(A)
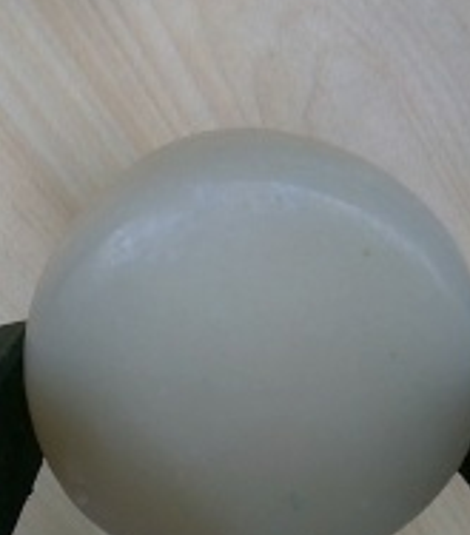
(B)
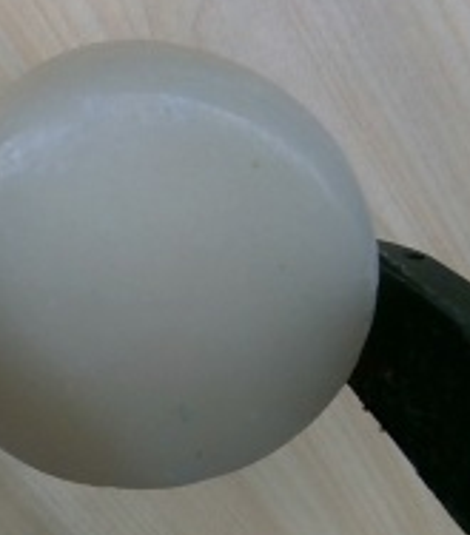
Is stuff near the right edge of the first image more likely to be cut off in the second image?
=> no
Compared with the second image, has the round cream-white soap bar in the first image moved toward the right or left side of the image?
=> right
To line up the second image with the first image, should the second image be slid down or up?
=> down
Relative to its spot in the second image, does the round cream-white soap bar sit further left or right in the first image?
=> right
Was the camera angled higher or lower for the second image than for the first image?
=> lower
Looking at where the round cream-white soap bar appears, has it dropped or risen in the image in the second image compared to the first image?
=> risen
